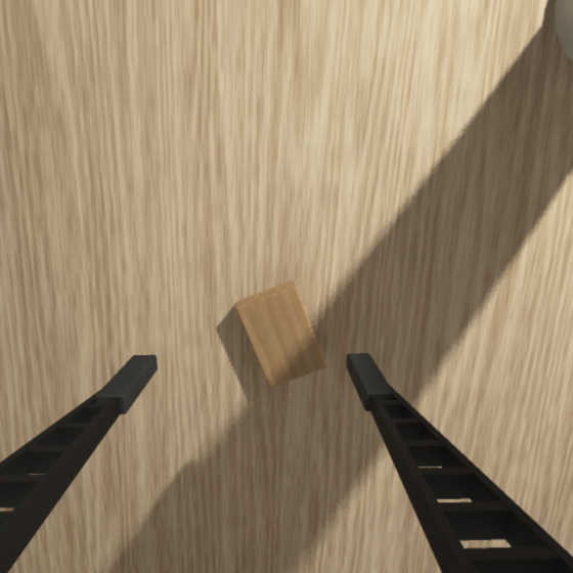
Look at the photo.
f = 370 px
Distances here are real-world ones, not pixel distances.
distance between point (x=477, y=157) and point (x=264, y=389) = 242 millimetres
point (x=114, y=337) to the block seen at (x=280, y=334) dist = 134 millimetres
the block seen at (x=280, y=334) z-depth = 268 millimetres
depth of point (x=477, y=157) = 269 millimetres
